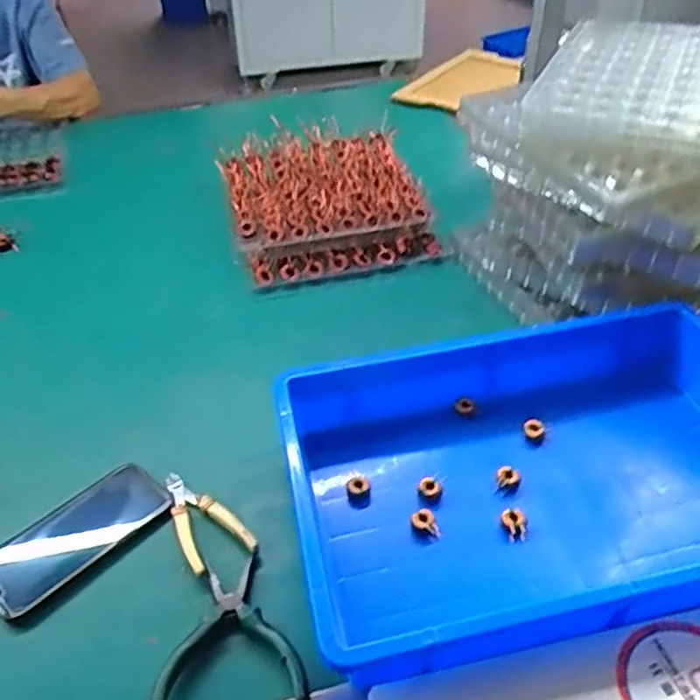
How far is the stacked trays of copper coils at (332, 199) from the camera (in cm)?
100.6
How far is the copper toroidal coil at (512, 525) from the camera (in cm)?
59.2
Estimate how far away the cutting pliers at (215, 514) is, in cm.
60.8
